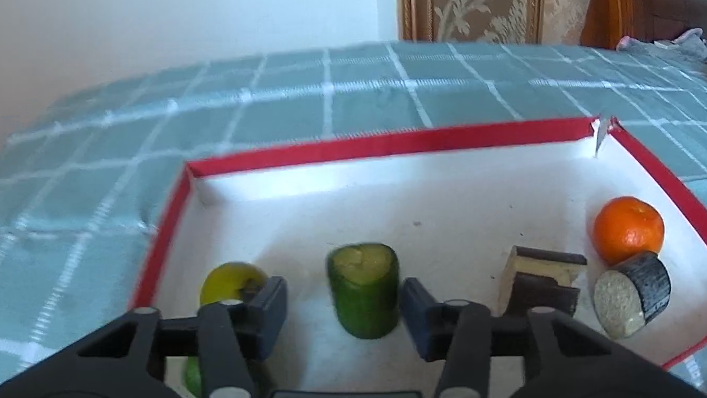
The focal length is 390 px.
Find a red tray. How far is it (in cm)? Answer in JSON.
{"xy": [672, 193], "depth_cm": 19.4}
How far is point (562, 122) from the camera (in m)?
0.26
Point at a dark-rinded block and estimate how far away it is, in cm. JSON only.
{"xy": [540, 286], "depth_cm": 14.8}
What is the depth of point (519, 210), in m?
0.23
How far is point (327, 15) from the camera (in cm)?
76.1
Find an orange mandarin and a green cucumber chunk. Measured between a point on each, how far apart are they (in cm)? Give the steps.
Orange mandarin: at (630, 227), depth ~ 16.8 cm
Green cucumber chunk: at (364, 291), depth ~ 15.4 cm
Difference in the image plane ~ 14.5 cm
Depth difference = 16.8 - 15.4 = 1.4 cm
Total distance = sqrt(difference in the image plane**2 + depth difference**2) = sqrt(14.5**2 + 1.4**2) = 14.6 cm
